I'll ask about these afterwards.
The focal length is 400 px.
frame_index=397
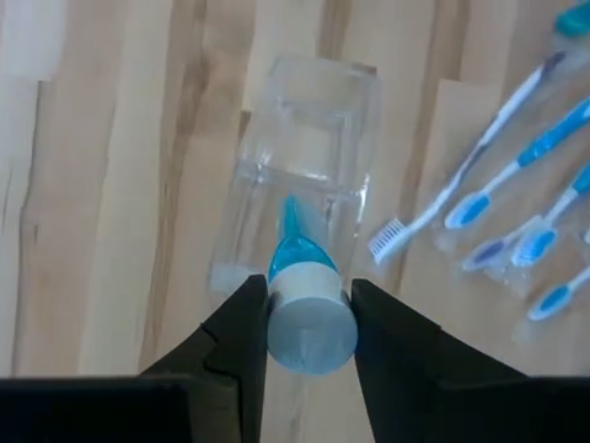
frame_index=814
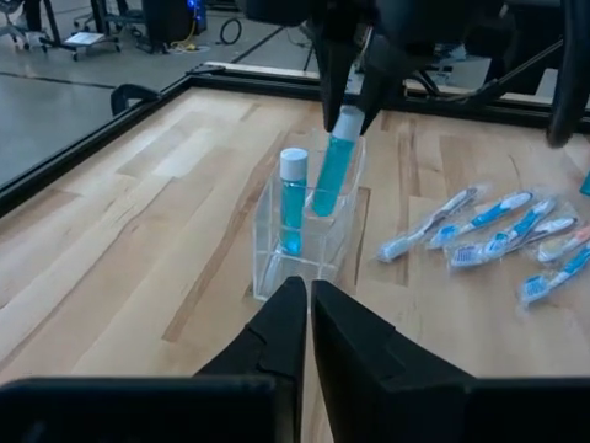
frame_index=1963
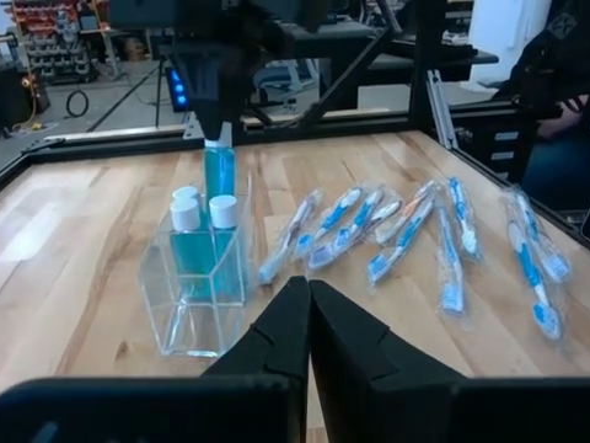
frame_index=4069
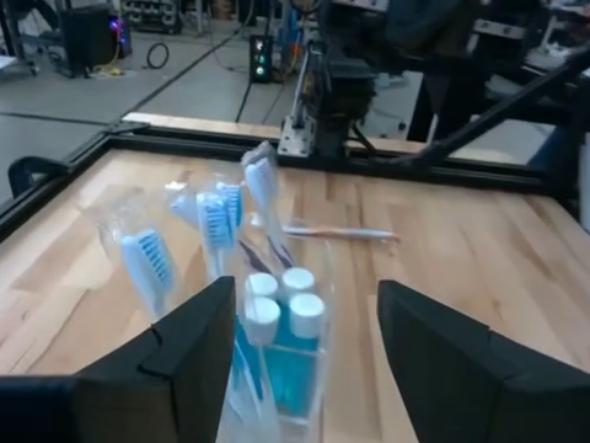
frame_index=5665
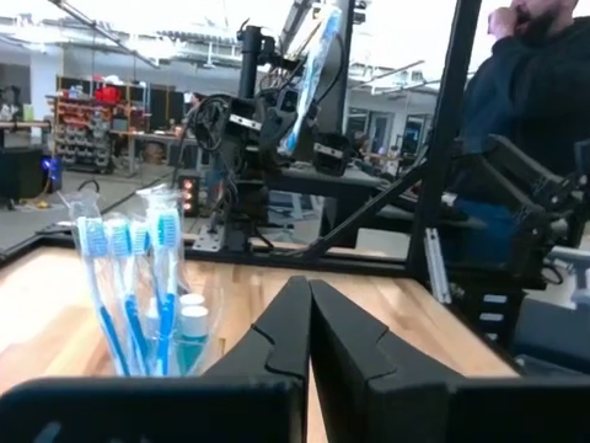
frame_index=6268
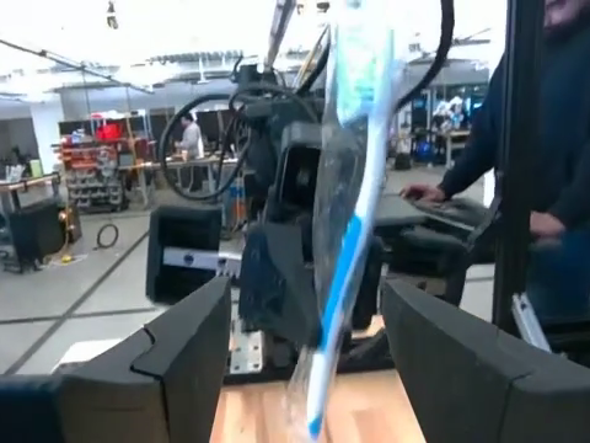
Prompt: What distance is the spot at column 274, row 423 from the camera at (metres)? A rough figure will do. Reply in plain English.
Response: About 0.57 metres from the camera.

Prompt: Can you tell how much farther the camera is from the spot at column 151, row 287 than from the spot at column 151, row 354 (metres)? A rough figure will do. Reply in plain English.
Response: 0.17 metres.

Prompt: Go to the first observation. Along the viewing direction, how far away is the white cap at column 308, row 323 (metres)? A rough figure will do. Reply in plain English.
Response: 0.09 metres, roughly.

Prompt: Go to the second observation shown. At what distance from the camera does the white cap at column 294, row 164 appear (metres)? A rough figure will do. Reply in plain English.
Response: Maybe 0.30 metres.

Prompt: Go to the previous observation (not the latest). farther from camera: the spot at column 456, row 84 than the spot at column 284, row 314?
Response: yes

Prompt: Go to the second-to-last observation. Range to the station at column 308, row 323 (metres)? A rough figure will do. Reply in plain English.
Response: Looks like 0.08 metres.

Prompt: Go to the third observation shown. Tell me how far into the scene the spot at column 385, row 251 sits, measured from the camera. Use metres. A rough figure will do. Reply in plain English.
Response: Somewhere near 0.39 metres.

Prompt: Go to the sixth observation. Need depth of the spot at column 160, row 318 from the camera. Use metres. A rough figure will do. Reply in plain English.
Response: The depth is 0.08 metres.

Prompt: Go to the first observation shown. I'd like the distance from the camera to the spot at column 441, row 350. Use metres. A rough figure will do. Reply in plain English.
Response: It's 0.07 metres away.

